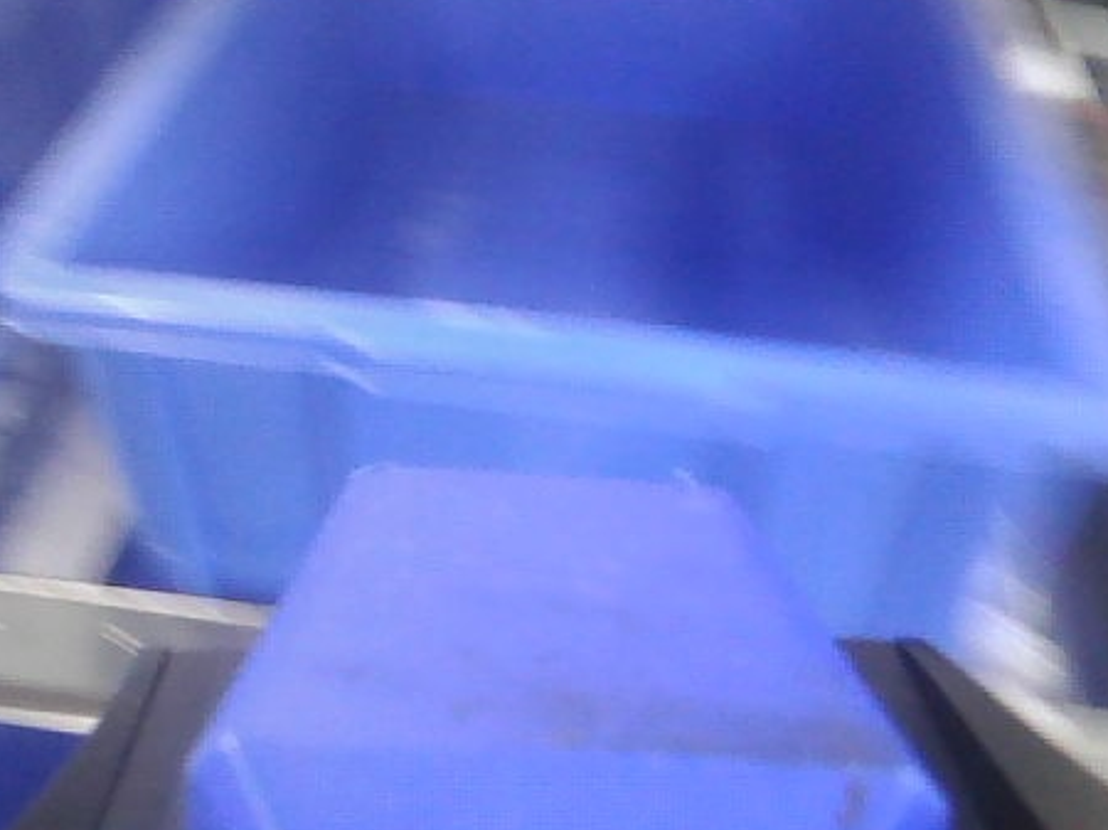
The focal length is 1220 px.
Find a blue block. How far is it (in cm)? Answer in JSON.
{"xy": [557, 754], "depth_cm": 7.2}
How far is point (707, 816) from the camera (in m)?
0.068
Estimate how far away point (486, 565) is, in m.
0.097
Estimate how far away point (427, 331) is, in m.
0.378
